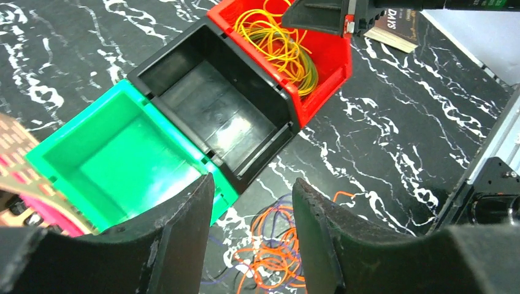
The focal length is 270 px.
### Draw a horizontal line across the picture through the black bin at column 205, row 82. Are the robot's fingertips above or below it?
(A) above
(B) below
(B) below

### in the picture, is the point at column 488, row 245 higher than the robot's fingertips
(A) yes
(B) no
(B) no

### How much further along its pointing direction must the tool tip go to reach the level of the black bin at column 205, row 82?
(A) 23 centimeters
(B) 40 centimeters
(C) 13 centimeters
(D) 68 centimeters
(A) 23 centimeters

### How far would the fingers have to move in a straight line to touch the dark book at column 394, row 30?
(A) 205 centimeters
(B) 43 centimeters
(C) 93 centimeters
(B) 43 centimeters

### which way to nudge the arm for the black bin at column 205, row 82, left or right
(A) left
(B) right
(A) left

